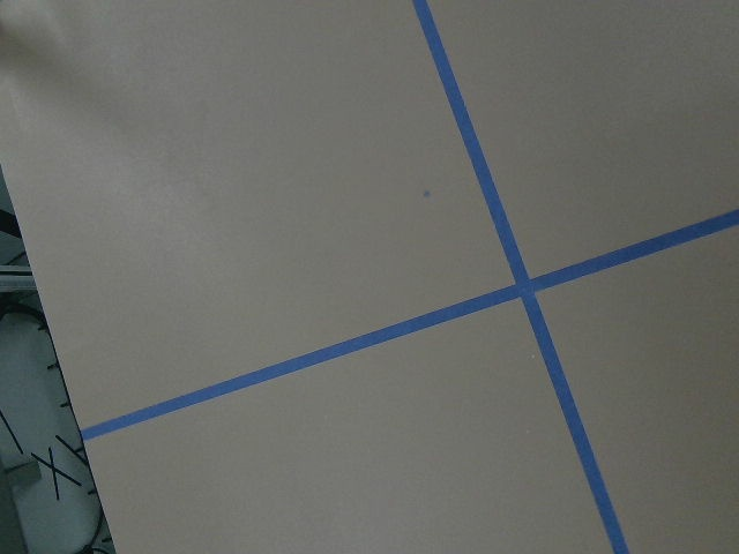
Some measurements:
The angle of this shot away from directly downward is 12 degrees.
